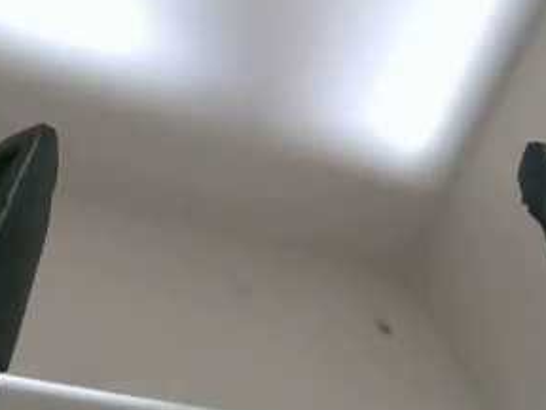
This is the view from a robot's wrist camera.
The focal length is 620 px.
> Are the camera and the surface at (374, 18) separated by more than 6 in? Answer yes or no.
yes
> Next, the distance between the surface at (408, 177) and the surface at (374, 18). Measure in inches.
roughly 3.5 in
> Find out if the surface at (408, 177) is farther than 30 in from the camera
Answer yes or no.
no
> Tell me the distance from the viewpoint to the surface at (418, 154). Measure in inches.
roughly 13.6 in
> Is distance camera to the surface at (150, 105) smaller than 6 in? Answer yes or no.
no
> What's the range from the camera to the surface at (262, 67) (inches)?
roughly 12.4 in
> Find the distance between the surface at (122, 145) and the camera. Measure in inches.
roughly 12.4 in
